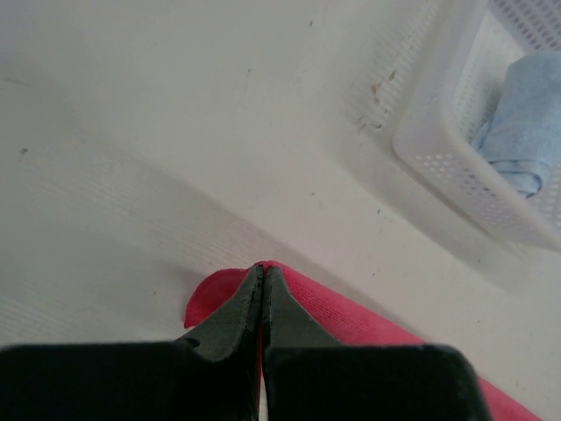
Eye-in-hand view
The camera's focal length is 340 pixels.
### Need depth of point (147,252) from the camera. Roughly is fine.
25 centimetres or so.

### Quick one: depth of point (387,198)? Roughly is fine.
The depth is 35 centimetres.

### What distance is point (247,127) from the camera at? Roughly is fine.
I'd estimate 30 centimetres.

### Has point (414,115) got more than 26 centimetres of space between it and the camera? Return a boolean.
true

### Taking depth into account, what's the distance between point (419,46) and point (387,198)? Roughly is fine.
I'd say 19 centimetres.

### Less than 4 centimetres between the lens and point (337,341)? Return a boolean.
false

